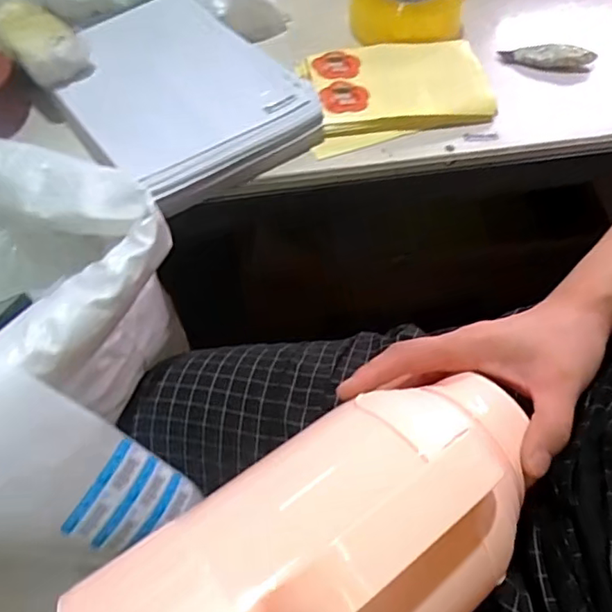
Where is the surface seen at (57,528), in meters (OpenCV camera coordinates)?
(-0.165, 0.148, 0.369)

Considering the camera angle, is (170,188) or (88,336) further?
(170,188)

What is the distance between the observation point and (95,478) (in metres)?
0.383

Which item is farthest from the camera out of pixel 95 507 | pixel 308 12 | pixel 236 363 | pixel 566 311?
pixel 308 12

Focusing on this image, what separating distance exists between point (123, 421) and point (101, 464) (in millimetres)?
85

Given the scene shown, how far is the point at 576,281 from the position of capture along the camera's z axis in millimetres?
366

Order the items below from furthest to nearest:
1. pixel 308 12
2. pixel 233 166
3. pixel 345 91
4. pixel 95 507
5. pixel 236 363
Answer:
pixel 308 12, pixel 345 91, pixel 233 166, pixel 236 363, pixel 95 507

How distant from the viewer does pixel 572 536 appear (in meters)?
0.335

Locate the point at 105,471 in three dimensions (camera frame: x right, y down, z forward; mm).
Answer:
(-140, 116, 388)

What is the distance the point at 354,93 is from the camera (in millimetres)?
614

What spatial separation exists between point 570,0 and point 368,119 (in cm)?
49.2

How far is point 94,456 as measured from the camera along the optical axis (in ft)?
1.250

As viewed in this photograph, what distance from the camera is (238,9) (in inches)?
26.96

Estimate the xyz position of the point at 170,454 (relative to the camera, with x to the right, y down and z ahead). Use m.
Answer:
(-0.110, 0.122, 0.452)

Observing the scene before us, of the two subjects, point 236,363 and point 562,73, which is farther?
point 562,73

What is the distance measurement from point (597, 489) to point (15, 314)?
16.46 inches

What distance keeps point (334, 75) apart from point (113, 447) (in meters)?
0.463

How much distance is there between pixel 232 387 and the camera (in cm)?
46.1

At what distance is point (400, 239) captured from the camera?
32.50 inches

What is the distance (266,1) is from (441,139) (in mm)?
298

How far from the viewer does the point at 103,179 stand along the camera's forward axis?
0.476m

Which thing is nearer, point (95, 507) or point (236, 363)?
point (95, 507)

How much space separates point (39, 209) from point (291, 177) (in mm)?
235
